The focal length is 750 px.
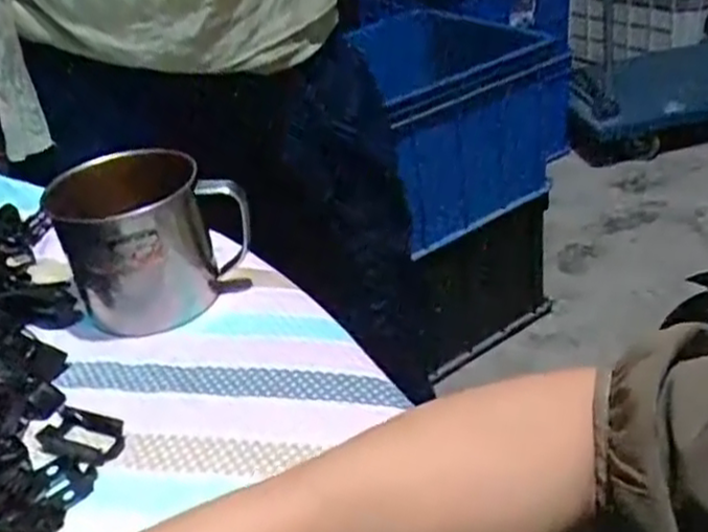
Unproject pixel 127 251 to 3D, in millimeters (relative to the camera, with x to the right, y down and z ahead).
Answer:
(-136, -8, 457)

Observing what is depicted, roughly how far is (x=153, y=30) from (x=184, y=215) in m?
0.227

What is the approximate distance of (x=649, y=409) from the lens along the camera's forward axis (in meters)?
0.295

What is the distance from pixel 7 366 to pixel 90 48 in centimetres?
31.6

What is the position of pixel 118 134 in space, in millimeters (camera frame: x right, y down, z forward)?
(-212, -119, 687)

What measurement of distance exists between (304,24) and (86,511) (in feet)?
1.621

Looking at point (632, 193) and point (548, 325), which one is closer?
point (548, 325)

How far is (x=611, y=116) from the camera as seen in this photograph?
236.1 cm

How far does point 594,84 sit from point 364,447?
7.953ft

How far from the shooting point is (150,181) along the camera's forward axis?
50.3 centimetres

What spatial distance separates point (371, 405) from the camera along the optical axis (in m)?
0.405

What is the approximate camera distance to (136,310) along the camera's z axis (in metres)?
0.481

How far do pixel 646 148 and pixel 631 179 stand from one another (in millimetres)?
211

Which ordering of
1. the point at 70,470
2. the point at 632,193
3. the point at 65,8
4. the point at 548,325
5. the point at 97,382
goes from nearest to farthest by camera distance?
the point at 70,470 < the point at 97,382 < the point at 65,8 < the point at 548,325 < the point at 632,193

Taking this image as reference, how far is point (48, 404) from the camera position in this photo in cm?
43.1

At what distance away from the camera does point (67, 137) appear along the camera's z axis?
688mm

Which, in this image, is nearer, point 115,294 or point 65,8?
point 115,294

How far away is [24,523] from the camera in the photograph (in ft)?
1.180

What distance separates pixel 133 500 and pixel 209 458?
0.135ft

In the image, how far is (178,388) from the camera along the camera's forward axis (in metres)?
0.437

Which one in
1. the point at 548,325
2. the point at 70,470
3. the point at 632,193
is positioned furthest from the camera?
the point at 632,193

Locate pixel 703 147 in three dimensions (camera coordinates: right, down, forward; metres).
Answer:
(1.060, -0.360, 2.231)

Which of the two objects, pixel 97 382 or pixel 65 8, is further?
pixel 65 8
